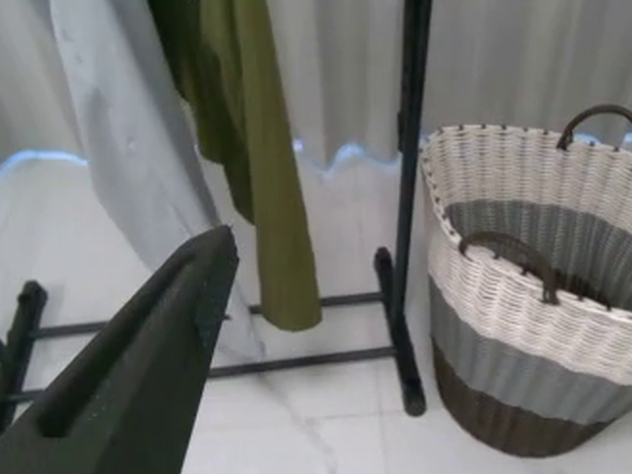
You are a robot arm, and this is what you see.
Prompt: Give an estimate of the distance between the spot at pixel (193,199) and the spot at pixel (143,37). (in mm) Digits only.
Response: 185

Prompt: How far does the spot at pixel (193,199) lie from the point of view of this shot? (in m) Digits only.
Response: 0.731

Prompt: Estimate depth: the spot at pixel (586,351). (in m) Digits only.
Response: 0.787

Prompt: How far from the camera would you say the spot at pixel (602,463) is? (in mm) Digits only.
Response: 1046

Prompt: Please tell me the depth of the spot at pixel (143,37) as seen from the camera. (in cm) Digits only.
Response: 61.3

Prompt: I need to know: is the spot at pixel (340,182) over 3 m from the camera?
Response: no

